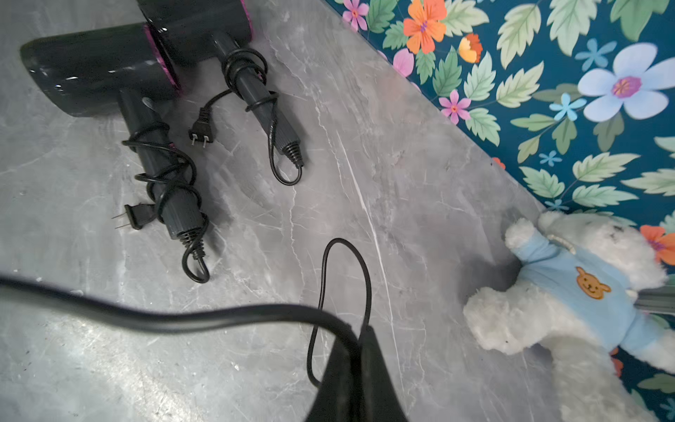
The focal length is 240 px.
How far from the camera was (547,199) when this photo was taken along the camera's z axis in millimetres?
430

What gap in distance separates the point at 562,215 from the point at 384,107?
0.345 meters

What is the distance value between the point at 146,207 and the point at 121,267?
2.57 inches

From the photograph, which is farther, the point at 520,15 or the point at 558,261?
the point at 558,261

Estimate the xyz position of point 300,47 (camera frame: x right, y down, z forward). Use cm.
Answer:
(-8.1, -24.6, 39.6)

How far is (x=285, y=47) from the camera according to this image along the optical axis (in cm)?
39.0

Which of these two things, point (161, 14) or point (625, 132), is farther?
point (625, 132)

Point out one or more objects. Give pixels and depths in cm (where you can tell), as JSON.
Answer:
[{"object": "cord", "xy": [182, 318]}, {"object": "teddy bear", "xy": [569, 292], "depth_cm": 30.8}]

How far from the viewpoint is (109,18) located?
1.082ft

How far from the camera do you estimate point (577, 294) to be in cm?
30.5

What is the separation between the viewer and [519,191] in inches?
16.53

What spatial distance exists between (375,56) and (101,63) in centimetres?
37.7

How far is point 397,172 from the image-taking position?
37.9 cm

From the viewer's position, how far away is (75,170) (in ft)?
0.895

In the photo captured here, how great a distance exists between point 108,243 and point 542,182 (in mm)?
631

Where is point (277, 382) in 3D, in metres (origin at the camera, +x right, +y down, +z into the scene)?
(-0.081, 0.187, 0.267)

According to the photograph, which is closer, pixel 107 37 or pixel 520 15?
pixel 107 37

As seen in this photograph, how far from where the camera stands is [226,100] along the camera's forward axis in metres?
0.340
